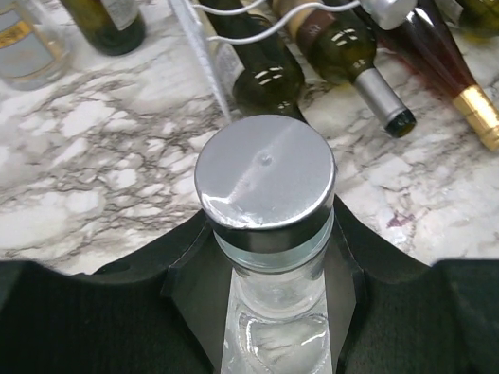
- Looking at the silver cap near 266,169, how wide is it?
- 3.1 cm wide.
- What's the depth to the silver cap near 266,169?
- I'd say 8.4 cm.
